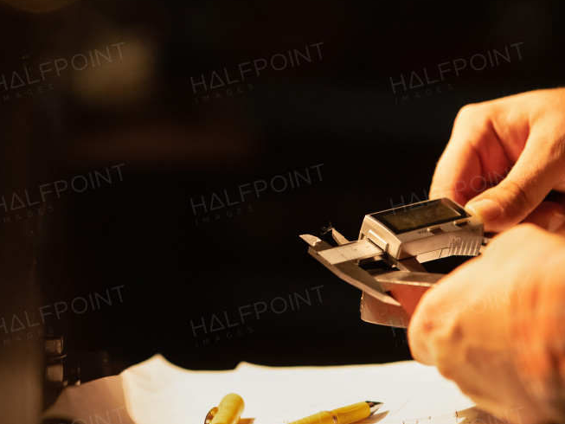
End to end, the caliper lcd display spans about 0.058 m.
